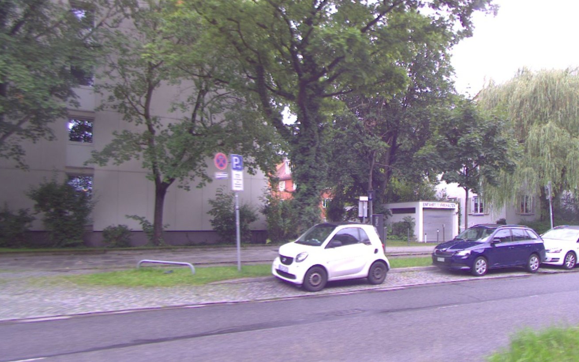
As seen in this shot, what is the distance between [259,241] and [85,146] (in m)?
9.58

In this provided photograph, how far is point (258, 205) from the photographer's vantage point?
2365 cm

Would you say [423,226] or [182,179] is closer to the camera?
[182,179]

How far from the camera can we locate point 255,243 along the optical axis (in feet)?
65.3

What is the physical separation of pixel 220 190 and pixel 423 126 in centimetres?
1692

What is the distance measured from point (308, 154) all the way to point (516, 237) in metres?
7.12

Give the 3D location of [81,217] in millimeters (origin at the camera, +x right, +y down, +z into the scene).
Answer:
(-8607, 1513, 19507)

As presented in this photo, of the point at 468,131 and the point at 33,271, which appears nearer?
the point at 33,271

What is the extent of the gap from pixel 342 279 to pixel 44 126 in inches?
525

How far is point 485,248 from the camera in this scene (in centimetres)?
1229

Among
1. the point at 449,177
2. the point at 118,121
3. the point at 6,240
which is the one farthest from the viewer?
the point at 118,121

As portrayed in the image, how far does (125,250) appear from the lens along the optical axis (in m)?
17.4

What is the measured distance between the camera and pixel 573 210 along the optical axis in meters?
31.8

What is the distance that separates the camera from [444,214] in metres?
29.3

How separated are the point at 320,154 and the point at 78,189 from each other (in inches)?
438

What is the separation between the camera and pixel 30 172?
21.3 m

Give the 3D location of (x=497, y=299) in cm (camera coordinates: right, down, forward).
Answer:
(391, 213, 764)

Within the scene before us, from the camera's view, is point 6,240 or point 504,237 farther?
point 6,240

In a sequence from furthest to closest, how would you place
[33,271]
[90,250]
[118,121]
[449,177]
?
[118,121] > [90,250] > [449,177] > [33,271]

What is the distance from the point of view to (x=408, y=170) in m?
27.2

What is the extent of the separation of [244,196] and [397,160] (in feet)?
35.0

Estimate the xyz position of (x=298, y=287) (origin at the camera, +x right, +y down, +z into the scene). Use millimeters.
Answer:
(236, 2411, 10146)

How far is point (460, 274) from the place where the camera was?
11.7m
